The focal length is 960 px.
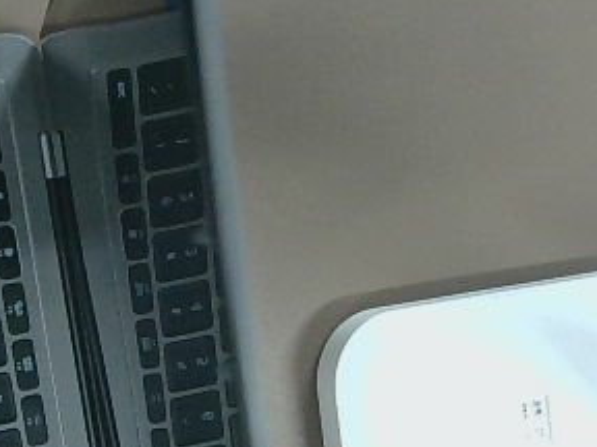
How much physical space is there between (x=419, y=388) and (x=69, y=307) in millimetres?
141

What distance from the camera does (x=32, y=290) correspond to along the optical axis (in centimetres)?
31.7

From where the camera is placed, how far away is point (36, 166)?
0.32 meters

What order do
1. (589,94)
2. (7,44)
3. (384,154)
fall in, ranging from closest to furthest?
(7,44)
(384,154)
(589,94)

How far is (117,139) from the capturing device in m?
0.34

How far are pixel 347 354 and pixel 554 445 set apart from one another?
0.10 meters

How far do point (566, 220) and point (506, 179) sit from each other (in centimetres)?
3.6

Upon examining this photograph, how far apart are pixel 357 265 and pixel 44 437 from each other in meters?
0.14

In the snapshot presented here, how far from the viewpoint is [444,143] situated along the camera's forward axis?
408 mm

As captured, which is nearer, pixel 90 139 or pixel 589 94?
pixel 90 139

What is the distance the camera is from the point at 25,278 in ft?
1.04

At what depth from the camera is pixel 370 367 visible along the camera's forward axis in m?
0.37

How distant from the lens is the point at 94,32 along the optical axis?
0.34 metres

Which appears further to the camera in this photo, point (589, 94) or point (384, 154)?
point (589, 94)

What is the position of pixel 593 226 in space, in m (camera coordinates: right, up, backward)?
(0.127, -0.002, -0.442)

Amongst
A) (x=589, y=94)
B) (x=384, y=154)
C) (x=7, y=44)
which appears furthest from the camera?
(x=589, y=94)

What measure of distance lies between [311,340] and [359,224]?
50mm

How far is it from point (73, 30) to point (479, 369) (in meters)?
0.20

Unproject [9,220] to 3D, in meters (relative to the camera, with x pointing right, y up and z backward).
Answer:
(-0.097, 0.001, -0.316)

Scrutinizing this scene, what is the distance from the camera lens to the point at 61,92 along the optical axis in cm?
32.7

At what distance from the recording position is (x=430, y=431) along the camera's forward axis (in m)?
0.38

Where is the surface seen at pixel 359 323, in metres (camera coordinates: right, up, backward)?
(0.023, -0.039, -0.374)
